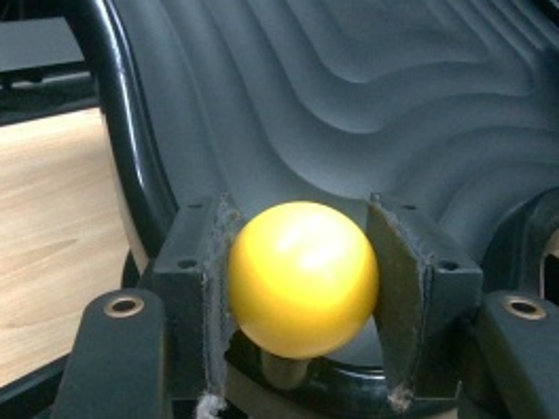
(1) Measured side to side, is the yellow knob larger than 60 mm? Reply YES or NO.
Solution: NO.
